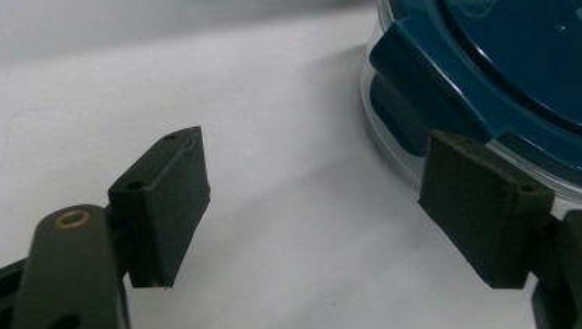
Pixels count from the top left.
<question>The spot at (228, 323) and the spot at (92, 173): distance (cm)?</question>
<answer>7.6</answer>
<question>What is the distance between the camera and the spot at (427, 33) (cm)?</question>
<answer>11.8</answer>
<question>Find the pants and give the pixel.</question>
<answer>no pants in this image</answer>
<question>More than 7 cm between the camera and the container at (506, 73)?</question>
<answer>yes</answer>
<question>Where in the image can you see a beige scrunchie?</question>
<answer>not in frame</answer>
